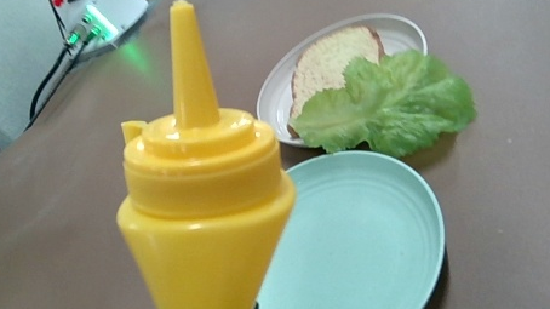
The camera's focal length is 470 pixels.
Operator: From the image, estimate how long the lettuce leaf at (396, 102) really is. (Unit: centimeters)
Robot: 16.5 cm
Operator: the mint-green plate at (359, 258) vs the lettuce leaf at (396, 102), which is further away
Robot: the lettuce leaf
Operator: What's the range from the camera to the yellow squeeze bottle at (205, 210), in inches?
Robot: 4.5 in
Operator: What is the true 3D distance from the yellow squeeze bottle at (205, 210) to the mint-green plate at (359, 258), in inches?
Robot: 11.3 in
